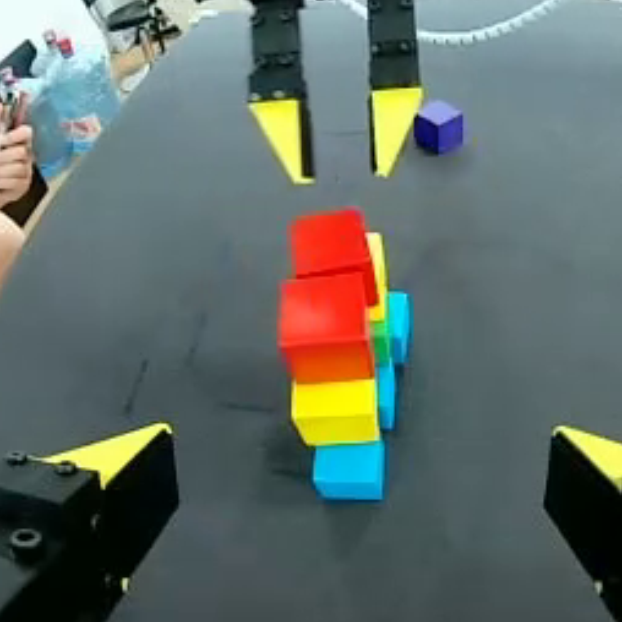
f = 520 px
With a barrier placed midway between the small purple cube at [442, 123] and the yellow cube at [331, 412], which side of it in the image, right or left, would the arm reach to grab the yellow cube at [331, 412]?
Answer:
left
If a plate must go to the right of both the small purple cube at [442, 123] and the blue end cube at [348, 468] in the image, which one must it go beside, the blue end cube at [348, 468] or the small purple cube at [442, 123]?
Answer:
the small purple cube
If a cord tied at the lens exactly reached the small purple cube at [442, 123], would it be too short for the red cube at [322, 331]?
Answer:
no
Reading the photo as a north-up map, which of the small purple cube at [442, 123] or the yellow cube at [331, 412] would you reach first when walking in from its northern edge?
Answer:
the small purple cube
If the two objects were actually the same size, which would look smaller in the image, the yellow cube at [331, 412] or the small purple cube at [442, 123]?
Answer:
the small purple cube
